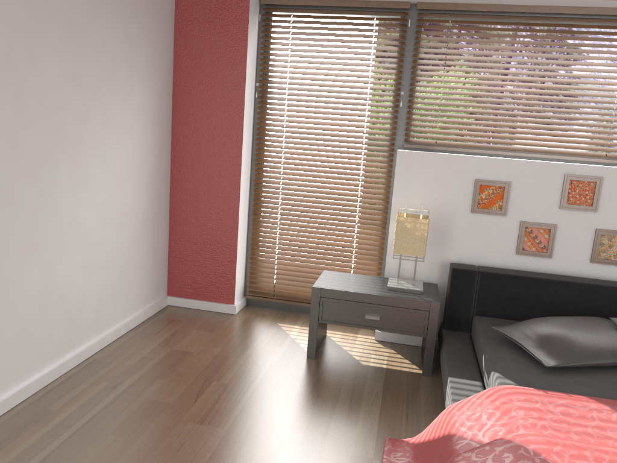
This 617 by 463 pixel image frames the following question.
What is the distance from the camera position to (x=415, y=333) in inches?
115

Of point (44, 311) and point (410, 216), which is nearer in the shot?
point (44, 311)

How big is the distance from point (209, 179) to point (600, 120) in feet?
8.06

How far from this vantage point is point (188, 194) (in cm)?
362

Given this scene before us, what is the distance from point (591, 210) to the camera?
9.95 feet

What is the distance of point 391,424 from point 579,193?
67.4 inches

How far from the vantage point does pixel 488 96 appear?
3299 mm

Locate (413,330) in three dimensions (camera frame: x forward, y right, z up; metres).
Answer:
(2.91, 0.57, -0.54)

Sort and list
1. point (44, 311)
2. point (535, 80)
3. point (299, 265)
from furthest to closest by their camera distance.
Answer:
point (299, 265)
point (535, 80)
point (44, 311)

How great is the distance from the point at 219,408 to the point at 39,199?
1.24 meters

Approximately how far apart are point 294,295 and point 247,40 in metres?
1.73

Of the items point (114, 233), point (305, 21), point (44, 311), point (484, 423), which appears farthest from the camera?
point (305, 21)

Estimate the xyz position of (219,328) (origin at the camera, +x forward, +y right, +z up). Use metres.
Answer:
(3.40, -0.56, -0.62)

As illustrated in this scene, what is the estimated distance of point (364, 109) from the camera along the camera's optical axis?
347 cm

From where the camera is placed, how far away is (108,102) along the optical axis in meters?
2.81

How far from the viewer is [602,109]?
319 centimetres

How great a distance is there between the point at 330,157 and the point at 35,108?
1825mm

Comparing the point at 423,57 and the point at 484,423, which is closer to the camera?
the point at 484,423

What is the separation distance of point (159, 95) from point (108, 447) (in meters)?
2.12

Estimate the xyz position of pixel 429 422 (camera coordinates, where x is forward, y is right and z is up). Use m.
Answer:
(2.45, 0.56, -0.88)

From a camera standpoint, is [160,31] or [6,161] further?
[160,31]

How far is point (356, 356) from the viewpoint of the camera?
313cm

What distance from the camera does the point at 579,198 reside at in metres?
3.04
